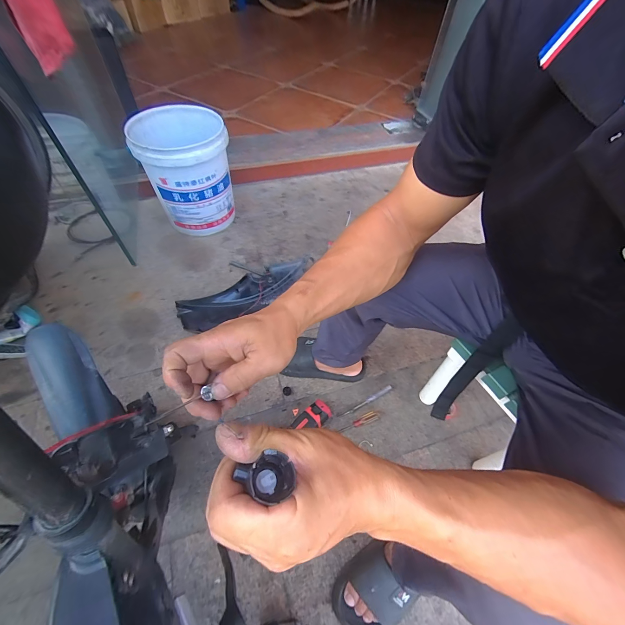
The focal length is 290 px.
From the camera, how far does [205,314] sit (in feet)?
2.902

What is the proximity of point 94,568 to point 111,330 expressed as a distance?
0.722m

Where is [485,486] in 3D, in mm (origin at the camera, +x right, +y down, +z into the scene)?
(125, 126, 212)

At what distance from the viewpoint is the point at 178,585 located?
55.8 cm

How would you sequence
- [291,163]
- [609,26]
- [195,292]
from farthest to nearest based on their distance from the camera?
[291,163], [195,292], [609,26]

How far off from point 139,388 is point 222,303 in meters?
0.316

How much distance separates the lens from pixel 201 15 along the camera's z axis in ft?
6.316

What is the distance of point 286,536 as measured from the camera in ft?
0.493

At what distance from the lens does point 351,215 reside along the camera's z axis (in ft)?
3.956

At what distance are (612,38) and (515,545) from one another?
0.964 ft

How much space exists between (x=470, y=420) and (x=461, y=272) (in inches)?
19.91

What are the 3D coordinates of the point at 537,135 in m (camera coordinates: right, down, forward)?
(0.164, -0.129, 0.214)

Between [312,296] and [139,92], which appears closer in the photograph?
[312,296]

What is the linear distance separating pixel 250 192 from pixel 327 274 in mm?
1042

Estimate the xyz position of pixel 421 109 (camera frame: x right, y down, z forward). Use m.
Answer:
(0.518, -0.963, 1.391)

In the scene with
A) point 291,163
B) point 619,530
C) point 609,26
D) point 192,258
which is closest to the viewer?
point 609,26

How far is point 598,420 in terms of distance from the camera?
1.078 ft

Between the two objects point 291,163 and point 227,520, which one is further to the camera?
point 291,163

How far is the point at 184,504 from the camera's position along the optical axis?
63.0 centimetres

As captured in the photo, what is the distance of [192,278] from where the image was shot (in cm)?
96.5

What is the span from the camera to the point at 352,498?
175 millimetres

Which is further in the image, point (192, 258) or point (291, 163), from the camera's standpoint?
point (291, 163)

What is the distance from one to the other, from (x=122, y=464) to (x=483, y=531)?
384 millimetres
